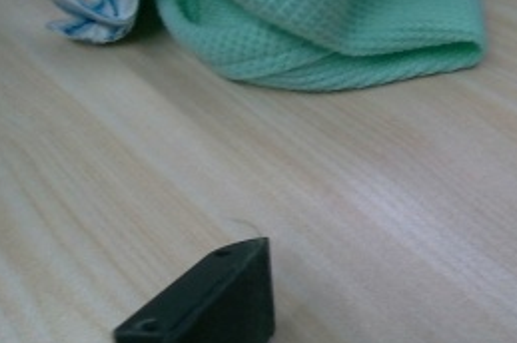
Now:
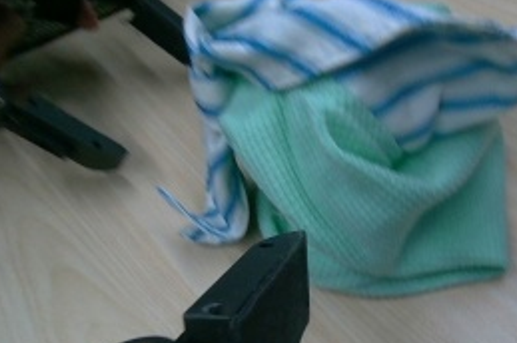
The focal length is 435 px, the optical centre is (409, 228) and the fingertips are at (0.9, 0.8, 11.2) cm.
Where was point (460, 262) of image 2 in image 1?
[424, 34]
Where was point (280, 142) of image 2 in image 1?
out of view
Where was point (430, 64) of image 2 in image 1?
out of view
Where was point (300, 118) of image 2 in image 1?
out of view
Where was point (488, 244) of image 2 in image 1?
[459, 14]
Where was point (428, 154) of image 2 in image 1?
out of view
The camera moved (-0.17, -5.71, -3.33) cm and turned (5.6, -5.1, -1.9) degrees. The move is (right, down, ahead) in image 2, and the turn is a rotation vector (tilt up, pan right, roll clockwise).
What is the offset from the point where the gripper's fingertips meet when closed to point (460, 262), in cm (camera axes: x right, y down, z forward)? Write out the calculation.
Same point in image 1: (424, 34)
Lens distortion: small
Without the rotation = (424, 34) rotated by (-5.6, 5.1, 1.9) degrees = (467, 83)
Disparity in y = 83 - 262 = -179 px
Pixels from centre = 83 - 228 = -145 px
Depth = (focal length * move down - pixels from centre * move ahead) / disparity = (435 * (-5.71) - (-145) * (-3.33)) / (-179) = (-2483.85 - 482.85) / (-179) = -2966.7 / (-179) = 16.6 cm
Right of the camera = (x - centre x) * depth / focal length = (460 - 409) * 16.6 / 435 = 1.9 cm
Down from the camera = (y - centre y) * depth / focal length = (262 - 228) * 16.6 / 435 = 1.3 cm
From the fingertips = (right, down, depth) - fingertips = (1.9, 1.3, 16.6) - (0.9, 0.8, 11.2) = (1.0, 0.5, 5.4) cm
If I closed now, would that point be between the fingertips? no
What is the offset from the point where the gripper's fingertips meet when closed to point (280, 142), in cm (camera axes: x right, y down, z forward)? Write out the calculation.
Same point in image 1: out of view, so can't triangulate
Estimated depth: about 14.4 cm
Right of the camera = (x - centre x) * depth / focal length = (280 - 409) * 14.4 / 435 = -4.3 cm
Down from the camera = (y - centre y) * depth / focal length = (142 - 228) * 14.4 / 435 = -2.8 cm
From the fingertips = (right, down, depth) - fingertips = (-4.3, -2.8, 14.4) - (0.9, 0.8, 11.2) = (-5.2, -3.6, 3.2) cm
If I closed now, would that point be between the fingertips? no
